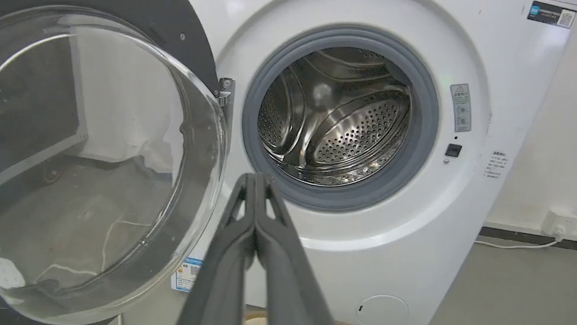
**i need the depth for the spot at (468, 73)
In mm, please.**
That's 474 mm.

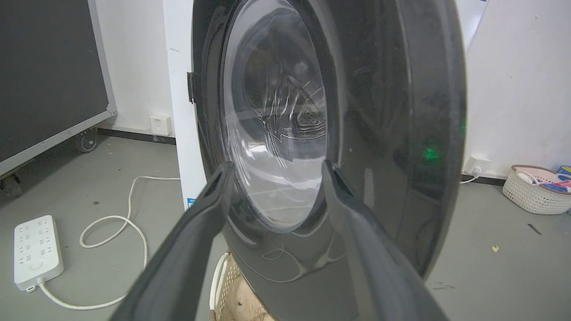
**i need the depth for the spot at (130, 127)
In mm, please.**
That's 1159 mm.

